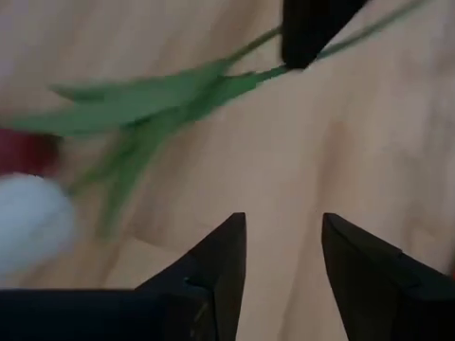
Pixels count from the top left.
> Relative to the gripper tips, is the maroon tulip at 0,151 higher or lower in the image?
higher
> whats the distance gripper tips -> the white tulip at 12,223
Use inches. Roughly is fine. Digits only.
6
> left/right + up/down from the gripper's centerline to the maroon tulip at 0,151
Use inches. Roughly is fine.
left by 6, then up by 0
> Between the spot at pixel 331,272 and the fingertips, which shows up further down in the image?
the spot at pixel 331,272
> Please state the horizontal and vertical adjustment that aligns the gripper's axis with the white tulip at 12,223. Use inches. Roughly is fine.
left by 6, then down by 1
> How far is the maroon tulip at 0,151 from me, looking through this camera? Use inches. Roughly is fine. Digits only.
7
